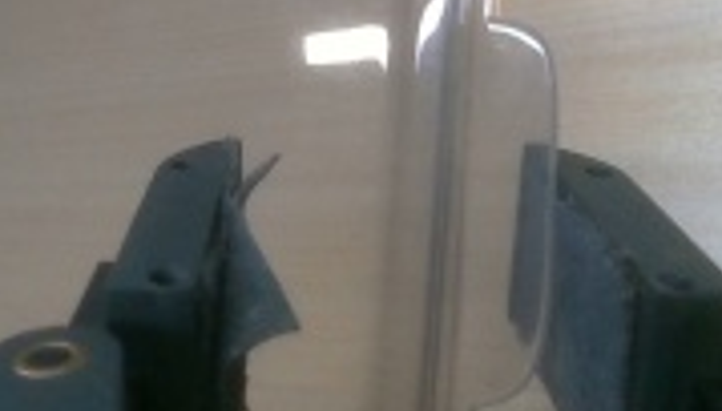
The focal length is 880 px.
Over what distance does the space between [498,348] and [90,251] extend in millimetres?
99

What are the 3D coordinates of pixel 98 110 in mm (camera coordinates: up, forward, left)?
(22, 197, 60)

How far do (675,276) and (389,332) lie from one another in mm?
60

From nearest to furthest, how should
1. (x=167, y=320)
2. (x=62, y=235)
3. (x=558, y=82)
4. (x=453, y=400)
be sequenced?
(x=167, y=320) → (x=453, y=400) → (x=558, y=82) → (x=62, y=235)

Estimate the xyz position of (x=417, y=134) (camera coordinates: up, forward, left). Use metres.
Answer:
(0.012, 0.153, -0.010)

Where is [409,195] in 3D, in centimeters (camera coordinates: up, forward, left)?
(0.2, 14.5, -0.8)

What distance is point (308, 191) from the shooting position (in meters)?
0.162

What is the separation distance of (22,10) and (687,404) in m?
0.207

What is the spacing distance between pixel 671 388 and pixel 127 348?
4.5 cm

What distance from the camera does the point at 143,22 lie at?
0.204m

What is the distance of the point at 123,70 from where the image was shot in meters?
0.200

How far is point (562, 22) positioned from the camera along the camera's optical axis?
156mm

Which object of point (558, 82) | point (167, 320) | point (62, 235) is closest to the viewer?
point (167, 320)

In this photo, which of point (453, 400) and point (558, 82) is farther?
point (558, 82)

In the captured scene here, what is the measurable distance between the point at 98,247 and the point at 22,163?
0.039 meters

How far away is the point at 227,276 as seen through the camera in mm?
83

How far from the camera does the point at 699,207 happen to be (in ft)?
0.433

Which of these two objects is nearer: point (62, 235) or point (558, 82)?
point (558, 82)

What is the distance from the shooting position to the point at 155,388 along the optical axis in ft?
0.244

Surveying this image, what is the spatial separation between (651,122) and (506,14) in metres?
0.036

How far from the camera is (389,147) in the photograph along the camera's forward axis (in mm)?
156

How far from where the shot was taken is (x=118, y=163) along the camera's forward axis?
0.187 meters

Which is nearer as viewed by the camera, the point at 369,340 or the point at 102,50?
the point at 369,340
